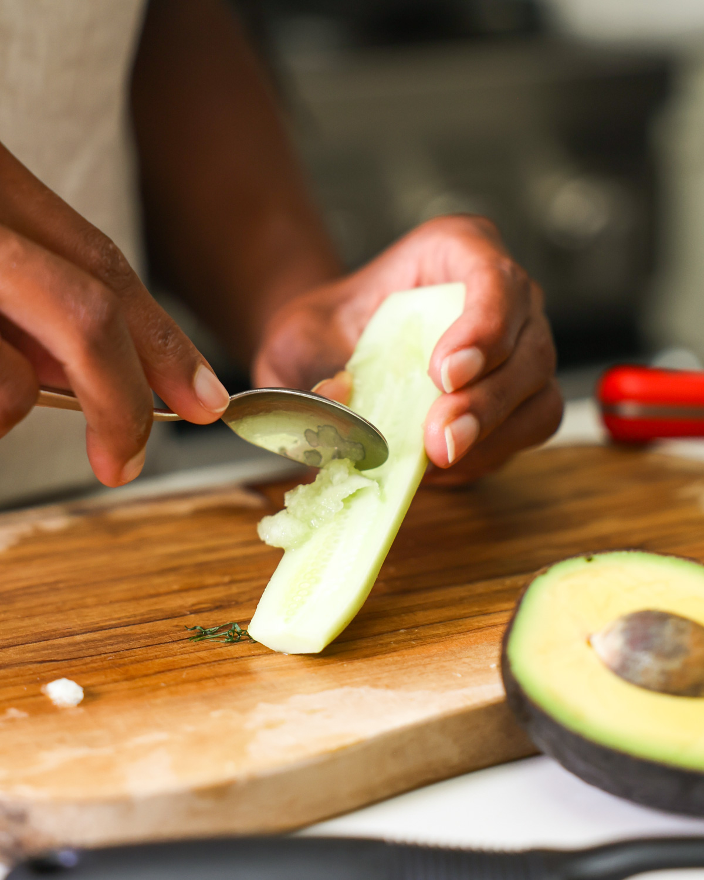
Query: Depth reading at the green herb sprig? I need it in cm. Use a full sentence.
Result: By my estimate, the green herb sprig is 41.6 centimetres from the camera.
Query: Is the cucumber half located at (348, 497) out past 20 centimetres from the camera?
Result: Yep
Query: What distance is the metal spoon from the camera at? I need it in cm. Use a full sentence.
Result: The range from the camera to the metal spoon is 43.6 centimetres.
Query: Which is the more distant of the spot at pixel (420, 304) and the spot at pixel (263, 249)? Use a full sentence.
Result: Ranking the spot at pixel (420, 304) and the spot at pixel (263, 249) by depth, the farther comes out as the spot at pixel (263, 249).
Query: How far is the green herb sprig located at (220, 633) located from the metal spoon located at (283, 424)? I need it in cm. Use a full sentence.
Result: The distance from the green herb sprig located at (220, 633) to the metal spoon located at (283, 424) is 7.7 centimetres.
Query: Between the spot at pixel (228, 602) and the cucumber half located at (348, 497), how far is it? I need it in cm. Use a full sentence.
Result: The cucumber half located at (348, 497) and the spot at pixel (228, 602) sit about 5.7 centimetres from each other.
Query: Tell me the distance from the viewpoint to the spot at pixel (228, 602). I need it in cm. Use a full sentence.
Result: The distance between the lens and the spot at pixel (228, 602) is 44.3 centimetres.
